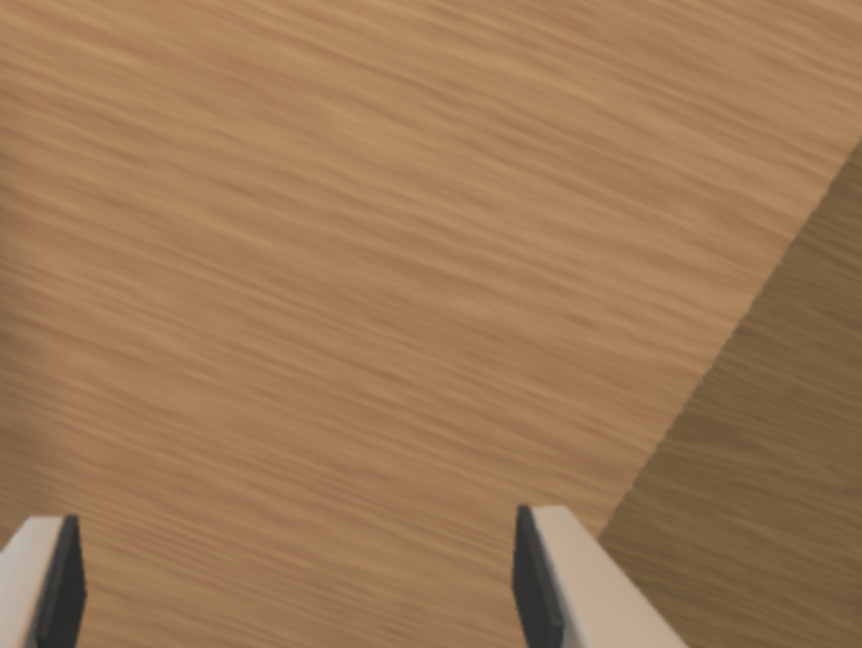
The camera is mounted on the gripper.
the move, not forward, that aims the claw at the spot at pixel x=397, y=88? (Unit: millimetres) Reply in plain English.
Jog 33 mm to the right and 12 mm up.
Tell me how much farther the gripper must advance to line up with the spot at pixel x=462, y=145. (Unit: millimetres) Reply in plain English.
Roughly 196 mm ahead of the tips.
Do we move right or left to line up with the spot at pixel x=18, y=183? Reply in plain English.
Pretty sure it's left.
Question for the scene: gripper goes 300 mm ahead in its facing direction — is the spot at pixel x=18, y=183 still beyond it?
No.
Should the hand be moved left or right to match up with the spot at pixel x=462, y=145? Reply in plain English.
Pretty sure it's right.
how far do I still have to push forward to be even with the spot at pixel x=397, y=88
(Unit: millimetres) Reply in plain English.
Estimated 197 mm.
